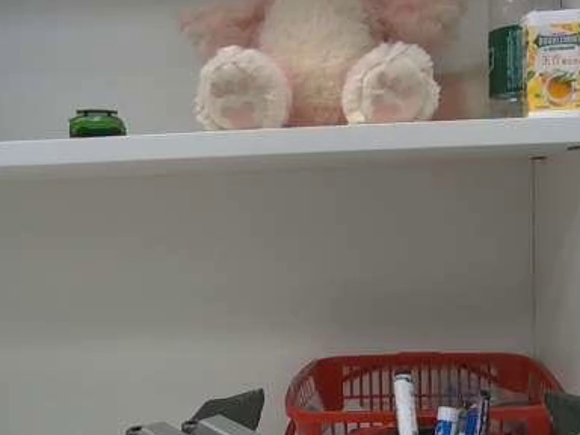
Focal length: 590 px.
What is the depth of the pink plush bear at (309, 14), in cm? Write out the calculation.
Real span: about 23.5 cm
Opposite edges: (192, 14), (461, 14)
Span in pixels = 461 - 192 = 269 px
Depth = focal length * real span / span in pixels = 590 * 23.5 / 269 = 51.5 cm
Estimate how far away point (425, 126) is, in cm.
40.9
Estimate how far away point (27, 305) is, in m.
0.695
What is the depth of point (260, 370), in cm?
68.7
